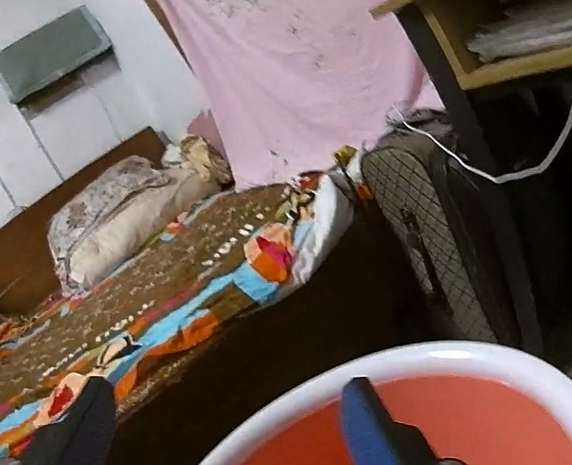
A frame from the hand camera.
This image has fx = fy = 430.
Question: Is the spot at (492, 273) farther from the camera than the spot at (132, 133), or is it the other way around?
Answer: The spot at (132, 133)

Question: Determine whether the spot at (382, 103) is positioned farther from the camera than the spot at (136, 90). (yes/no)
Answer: No

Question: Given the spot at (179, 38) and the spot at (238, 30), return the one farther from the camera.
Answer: The spot at (179, 38)

